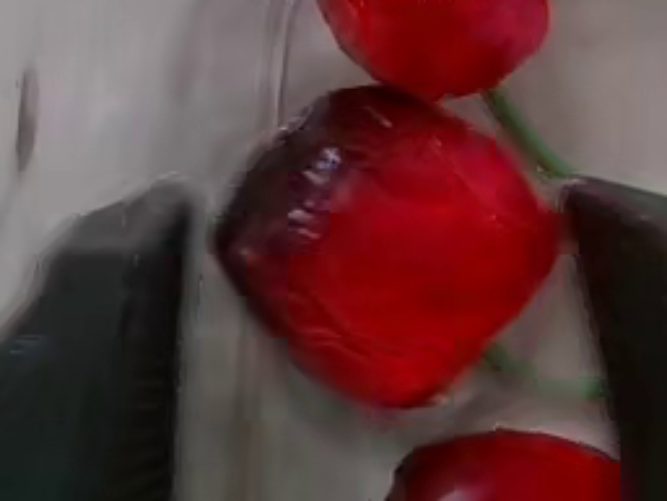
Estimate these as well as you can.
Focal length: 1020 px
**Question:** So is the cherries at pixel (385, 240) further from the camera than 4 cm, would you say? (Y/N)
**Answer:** Y

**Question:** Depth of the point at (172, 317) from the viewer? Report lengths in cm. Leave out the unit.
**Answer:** 8.2

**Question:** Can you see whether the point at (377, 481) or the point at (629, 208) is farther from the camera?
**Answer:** point at (377, 481)

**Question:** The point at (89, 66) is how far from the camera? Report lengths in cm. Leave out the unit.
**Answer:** 11.7

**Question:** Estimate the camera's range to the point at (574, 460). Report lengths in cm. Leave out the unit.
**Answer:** 9.5

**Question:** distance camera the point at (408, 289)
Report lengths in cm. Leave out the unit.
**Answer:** 9.3

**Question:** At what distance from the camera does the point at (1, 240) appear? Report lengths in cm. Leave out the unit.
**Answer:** 11.7

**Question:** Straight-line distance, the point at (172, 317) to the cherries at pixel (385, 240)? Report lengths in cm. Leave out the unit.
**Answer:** 2.1

